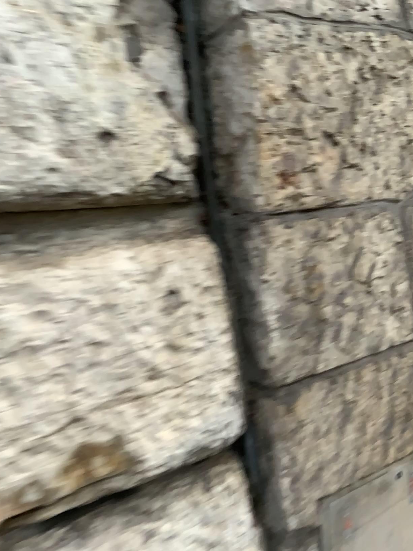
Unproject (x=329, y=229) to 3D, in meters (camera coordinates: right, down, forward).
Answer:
(0.22, -0.08, 0.98)

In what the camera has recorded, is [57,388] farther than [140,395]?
No

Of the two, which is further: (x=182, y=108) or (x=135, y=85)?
(x=182, y=108)

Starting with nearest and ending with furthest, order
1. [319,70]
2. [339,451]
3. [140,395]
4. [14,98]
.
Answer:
[14,98], [140,395], [319,70], [339,451]

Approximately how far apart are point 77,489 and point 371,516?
0.64 meters

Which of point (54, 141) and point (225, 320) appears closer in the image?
point (54, 141)

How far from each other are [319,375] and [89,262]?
47 cm

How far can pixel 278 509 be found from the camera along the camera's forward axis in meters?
0.97

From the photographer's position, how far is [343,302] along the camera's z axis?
1.02 m

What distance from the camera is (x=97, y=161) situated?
82 centimetres

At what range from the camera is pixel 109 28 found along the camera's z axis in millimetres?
853

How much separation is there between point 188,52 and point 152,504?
0.78 metres

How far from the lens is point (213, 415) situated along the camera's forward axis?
920 mm

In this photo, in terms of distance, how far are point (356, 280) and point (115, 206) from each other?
473 mm

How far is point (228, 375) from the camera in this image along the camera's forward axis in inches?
37.0

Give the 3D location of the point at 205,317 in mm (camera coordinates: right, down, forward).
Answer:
(-1, 70, 904)

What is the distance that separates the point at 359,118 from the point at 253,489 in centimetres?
72

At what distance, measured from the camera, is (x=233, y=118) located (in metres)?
0.89

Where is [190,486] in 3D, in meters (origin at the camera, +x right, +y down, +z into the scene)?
(-0.03, 0.37, 0.95)

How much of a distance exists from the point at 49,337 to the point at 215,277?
293 millimetres

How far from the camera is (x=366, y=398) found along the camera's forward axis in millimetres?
1076

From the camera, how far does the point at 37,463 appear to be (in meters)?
0.77

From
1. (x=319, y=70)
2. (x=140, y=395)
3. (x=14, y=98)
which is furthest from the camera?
(x=319, y=70)
